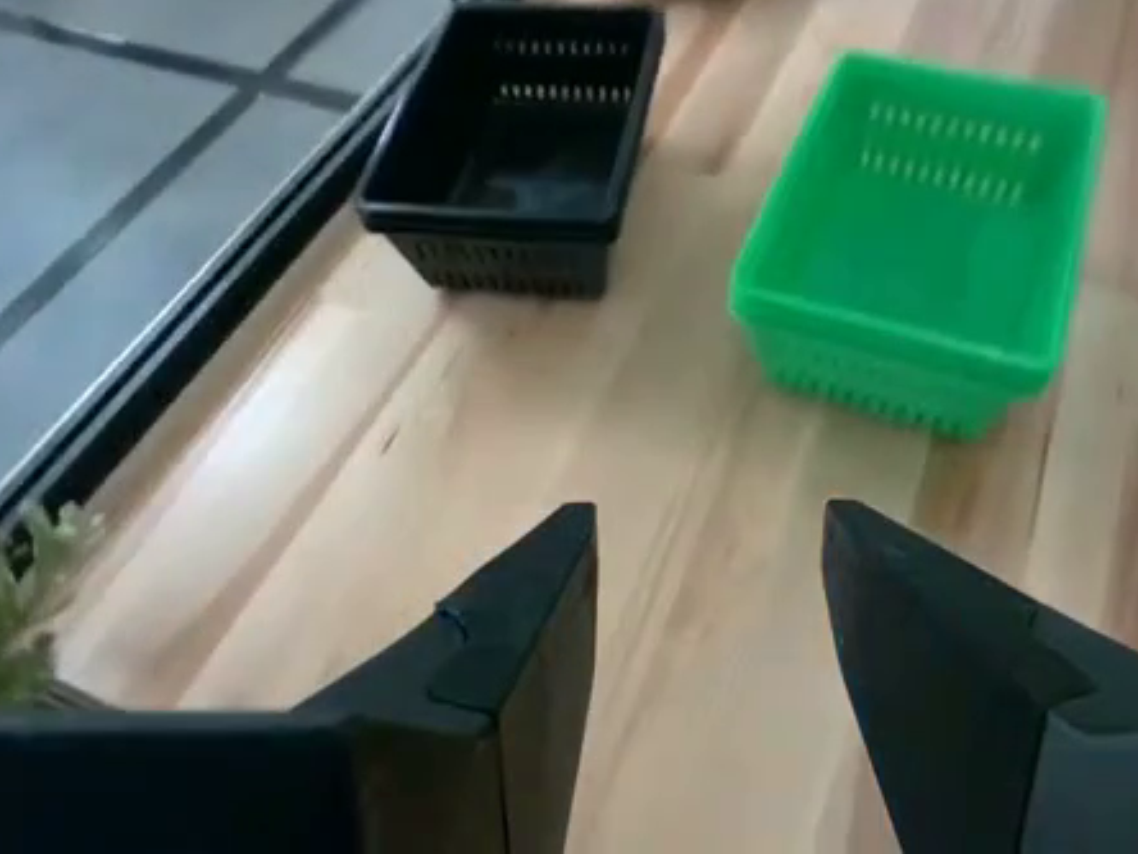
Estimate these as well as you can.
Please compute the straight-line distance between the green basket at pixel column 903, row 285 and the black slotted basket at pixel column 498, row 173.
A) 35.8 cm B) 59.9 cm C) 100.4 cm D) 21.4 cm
D
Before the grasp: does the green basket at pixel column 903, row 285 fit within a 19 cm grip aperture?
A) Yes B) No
A
